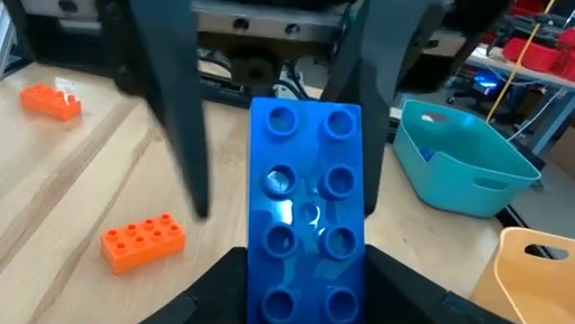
Input: Turn this picture upside down. Is the orange-red block at column 147, row 240 then on the right or left of the blue studded plastic brick at column 306, row 245?
Output: right
Input: To move the orange-red block at column 147, row 240 toward the frame edge it is already nearest, should the wrist yaw right or left?
Output: right
